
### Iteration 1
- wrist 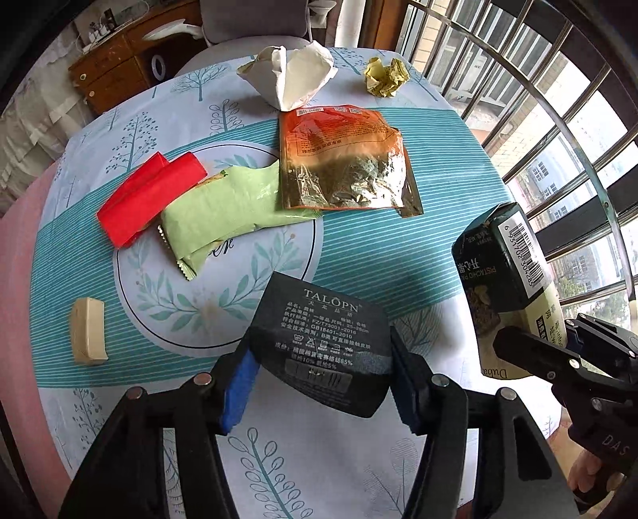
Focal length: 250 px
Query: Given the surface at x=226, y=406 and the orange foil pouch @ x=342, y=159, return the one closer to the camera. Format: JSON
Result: {"estimate": "surface at x=226, y=406"}
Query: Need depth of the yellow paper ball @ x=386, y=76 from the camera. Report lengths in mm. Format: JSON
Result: {"estimate_mm": 211}
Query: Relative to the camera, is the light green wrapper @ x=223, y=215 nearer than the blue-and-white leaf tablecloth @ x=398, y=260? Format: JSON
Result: {"estimate": true}

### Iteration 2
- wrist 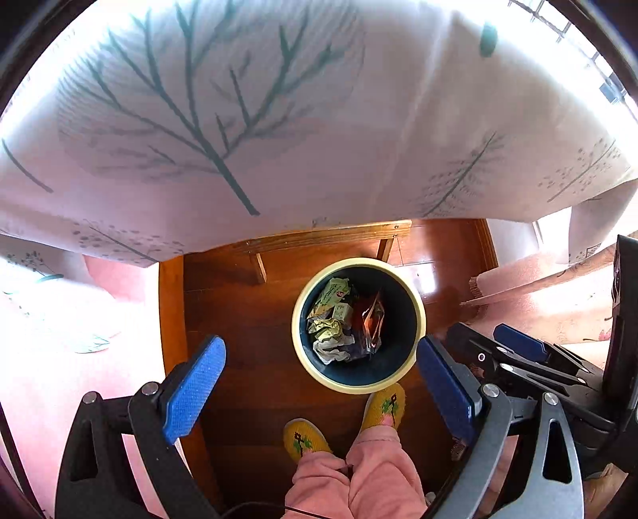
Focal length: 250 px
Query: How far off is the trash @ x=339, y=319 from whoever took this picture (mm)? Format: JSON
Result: {"estimate_mm": 525}
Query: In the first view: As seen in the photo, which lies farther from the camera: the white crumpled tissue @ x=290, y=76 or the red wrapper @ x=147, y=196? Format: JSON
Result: {"estimate": "white crumpled tissue"}
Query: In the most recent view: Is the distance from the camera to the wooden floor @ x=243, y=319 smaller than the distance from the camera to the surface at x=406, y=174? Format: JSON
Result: {"estimate": false}
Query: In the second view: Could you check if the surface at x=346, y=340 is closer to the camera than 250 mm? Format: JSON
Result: {"estimate": false}
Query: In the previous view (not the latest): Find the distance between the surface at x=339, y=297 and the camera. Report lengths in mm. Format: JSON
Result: {"estimate_mm": 112}
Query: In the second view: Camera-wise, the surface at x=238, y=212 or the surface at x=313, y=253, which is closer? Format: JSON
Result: {"estimate": "surface at x=238, y=212"}
